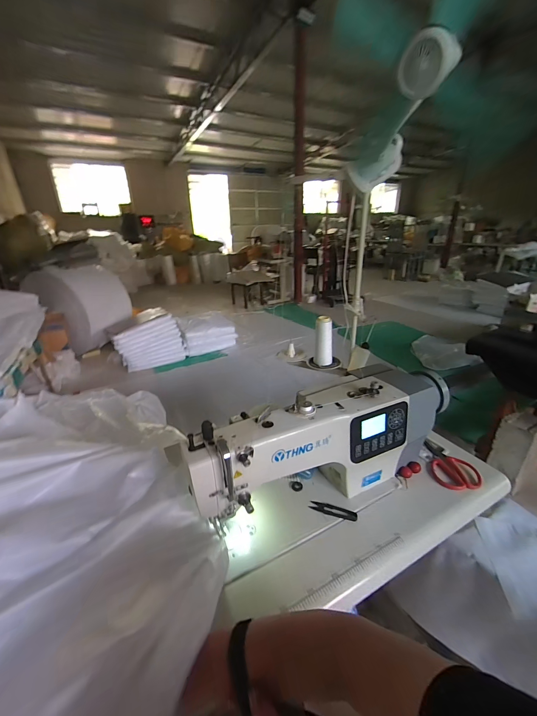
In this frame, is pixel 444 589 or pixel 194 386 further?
pixel 194 386

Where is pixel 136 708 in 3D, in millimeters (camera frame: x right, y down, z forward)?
(-138, 368, 307)

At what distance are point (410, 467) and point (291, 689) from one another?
1.643ft

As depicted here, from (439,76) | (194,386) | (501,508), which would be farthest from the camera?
(194,386)

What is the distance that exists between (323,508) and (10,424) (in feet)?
3.045

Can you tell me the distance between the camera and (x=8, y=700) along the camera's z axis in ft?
1.127

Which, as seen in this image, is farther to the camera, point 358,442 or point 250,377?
point 250,377

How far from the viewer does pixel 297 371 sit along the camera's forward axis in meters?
2.454

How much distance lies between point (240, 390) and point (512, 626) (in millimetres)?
2096

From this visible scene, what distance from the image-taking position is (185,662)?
0.346m

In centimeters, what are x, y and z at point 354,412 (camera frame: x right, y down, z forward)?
(16.6, 10.5, 56.7)

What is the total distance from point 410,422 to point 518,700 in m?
0.553

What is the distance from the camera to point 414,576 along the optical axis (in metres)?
0.871

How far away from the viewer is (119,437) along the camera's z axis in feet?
3.981

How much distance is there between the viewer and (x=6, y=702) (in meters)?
0.342

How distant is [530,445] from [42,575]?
1.790 meters

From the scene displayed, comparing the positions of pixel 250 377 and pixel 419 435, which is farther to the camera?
pixel 250 377

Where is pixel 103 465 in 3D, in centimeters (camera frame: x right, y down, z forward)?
(-36.0, 23.4, 63.9)

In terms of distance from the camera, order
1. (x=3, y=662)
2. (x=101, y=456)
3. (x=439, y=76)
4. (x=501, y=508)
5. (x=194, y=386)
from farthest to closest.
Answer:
(x=194, y=386) > (x=501, y=508) > (x=101, y=456) > (x=439, y=76) > (x=3, y=662)

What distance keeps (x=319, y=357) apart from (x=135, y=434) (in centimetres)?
85.4

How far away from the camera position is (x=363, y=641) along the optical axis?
1.018 feet

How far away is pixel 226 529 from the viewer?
59.0cm

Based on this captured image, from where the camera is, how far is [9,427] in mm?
869
